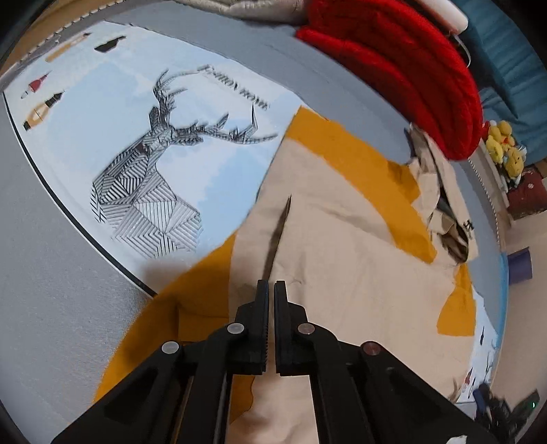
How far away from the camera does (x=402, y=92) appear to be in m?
0.40

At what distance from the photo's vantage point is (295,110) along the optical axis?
0.831 feet

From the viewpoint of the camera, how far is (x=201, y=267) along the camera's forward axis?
0.14m

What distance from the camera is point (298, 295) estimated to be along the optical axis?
15.1cm

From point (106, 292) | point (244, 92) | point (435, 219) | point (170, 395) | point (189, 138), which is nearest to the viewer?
point (170, 395)

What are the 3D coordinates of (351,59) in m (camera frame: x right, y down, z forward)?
(0.192, -0.406, 0.387)

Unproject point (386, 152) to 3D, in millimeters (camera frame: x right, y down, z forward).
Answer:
(193, -121, 316)

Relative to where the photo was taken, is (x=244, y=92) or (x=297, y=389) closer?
(x=297, y=389)

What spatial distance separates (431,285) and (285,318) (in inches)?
11.06

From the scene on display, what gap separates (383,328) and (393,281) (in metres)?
0.06

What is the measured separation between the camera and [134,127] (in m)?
0.16

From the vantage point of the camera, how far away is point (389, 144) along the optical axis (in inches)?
13.09

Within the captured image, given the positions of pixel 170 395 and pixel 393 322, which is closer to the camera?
pixel 170 395

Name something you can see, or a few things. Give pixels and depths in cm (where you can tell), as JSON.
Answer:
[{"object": "red knitted garment", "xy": [405, 67]}, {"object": "large beige garment", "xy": [328, 246], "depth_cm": 17.5}, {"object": "orange cloth", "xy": [346, 143], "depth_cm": 23.2}]

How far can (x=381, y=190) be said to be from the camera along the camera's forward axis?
0.743ft

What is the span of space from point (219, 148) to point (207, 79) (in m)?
0.13

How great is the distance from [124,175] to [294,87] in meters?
0.26

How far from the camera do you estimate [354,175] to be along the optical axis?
21.5cm
